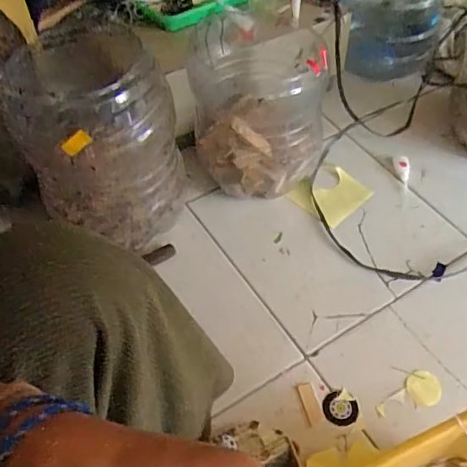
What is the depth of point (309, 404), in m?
0.787
